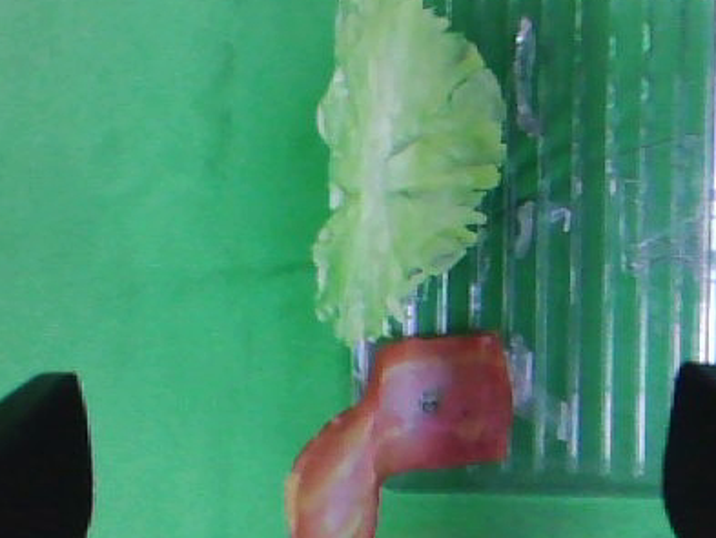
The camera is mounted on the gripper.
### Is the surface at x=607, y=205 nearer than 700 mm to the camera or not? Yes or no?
Yes.

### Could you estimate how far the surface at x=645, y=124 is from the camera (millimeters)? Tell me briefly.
The camera depth at the surface at x=645, y=124 is 280 mm.

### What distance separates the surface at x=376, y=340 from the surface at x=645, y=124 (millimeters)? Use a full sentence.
The real-world distance between the surface at x=376, y=340 and the surface at x=645, y=124 is approximately 109 mm.

